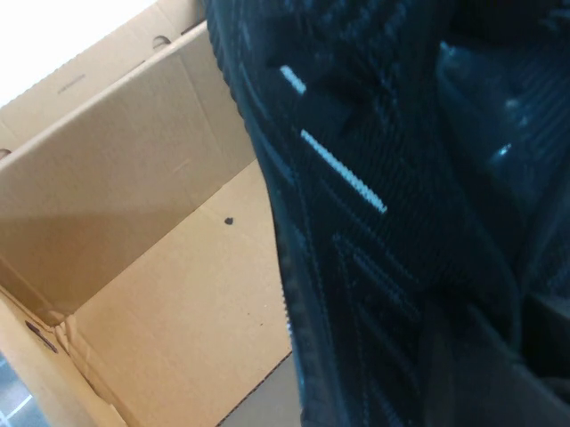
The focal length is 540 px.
(1) Checking: how far is the surface at (61, 380) from my camera right now? In millimetres, please. Leave out the unit.
Solution: 224
(2) What's the straight distance from the surface at (16, 204) over to the surface at (41, 24)? In millimetres, please. Leave out the unit.
Solution: 248
(3) Distance from camera: which is greater, the surface at (41, 24) or the surface at (18, 319)?
Solution: surface at (41, 24)
(4) From this vantage point, how far off is the surface at (96, 129)? In millimetres, please. Leave out the unit.
Solution: 344
(5) Estimate the extra distance from the camera to the surface at (203, 411) compared with the surface at (457, 350). In millimetres, please. Leave out the unit.
Solution: 235
(6) please estimate depth for the surface at (16, 204)
In millimetres, please. Leave out the unit.
Solution: 328
(7) How far would I have to move to get from the surface at (203, 411) to the surface at (457, 350) in a straight line? In millimetres, please. Leave out the unit.
Solution: 262
(8) What is the direct line distance between the surface at (18, 319) and the surface at (96, 129)? In millimetres, please. Leave out the unit.
Solution: 139
